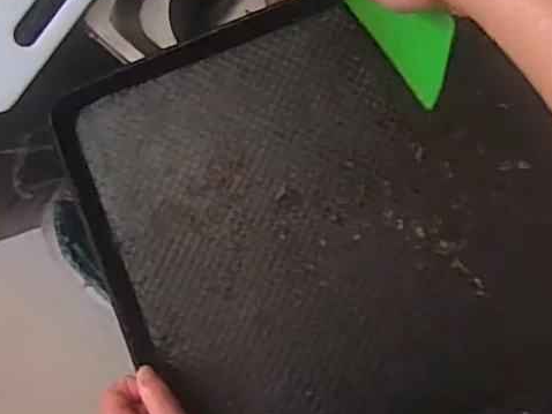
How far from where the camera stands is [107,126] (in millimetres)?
562

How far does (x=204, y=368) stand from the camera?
0.582m

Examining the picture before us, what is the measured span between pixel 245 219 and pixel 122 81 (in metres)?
0.166

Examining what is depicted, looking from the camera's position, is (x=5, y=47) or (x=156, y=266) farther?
(x=156, y=266)

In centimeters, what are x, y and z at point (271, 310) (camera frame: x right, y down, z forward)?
(-0.7, 8.9, 58.9)

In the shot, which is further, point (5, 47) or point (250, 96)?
point (250, 96)

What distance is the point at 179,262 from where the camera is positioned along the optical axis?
57.5 cm

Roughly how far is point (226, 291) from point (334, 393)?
0.125 metres

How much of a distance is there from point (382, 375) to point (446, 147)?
0.204m

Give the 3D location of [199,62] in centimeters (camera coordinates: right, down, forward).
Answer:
(-7.0, -13.0, 56.7)

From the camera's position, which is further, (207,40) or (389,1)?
(207,40)

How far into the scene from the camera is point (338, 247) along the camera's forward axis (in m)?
0.589

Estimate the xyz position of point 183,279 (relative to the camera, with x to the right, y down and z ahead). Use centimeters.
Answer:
(-8.4, 6.3, 57.6)

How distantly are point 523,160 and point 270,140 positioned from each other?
0.217 m

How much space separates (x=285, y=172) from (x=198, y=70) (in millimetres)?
121

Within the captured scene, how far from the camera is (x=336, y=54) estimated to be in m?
0.581

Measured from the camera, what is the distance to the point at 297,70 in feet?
1.897

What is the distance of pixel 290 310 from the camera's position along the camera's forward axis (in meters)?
0.591

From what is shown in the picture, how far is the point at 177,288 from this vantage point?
1.887ft

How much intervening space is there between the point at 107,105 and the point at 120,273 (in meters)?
0.151

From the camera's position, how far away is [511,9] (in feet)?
1.203
